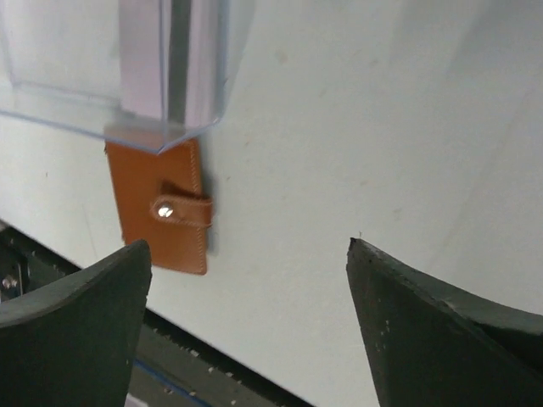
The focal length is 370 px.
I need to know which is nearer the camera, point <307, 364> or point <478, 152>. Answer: point <478, 152>
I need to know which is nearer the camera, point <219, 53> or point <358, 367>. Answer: point <219, 53>
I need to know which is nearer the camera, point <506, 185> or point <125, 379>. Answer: point <125, 379>
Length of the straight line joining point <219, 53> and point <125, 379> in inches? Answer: approx. 6.9 inches
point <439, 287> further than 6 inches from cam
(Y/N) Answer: N
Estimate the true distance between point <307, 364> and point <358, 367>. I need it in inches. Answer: approx. 1.5 inches
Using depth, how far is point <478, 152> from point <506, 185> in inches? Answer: approx. 0.9 inches
